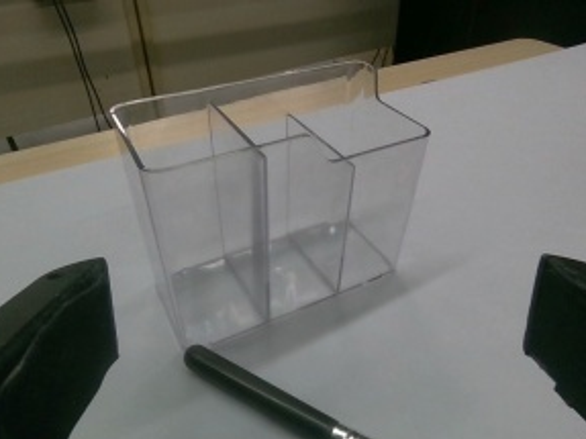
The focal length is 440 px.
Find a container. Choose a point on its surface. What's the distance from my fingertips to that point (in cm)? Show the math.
Where the fingertips would meet: pixel (314, 274), depth: about 11.4 cm
Container: pixel (274, 160), depth: about 16.2 cm
Forward = object depth - fingertip depth = 16.2 - 11.4 = 4.8 cm
Right of the fingertips: about -1.0 cm
Down from the fingertips: about -3.9 cm
Total distance = sqrt(forward^2 + right^2 + down^2) = sqrt(4.8^2 + (-1.0)^2 + (-3.9)^2) = 6.3 cm
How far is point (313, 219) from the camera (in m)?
0.191
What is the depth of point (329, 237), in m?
0.204
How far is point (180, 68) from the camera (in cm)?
141.6
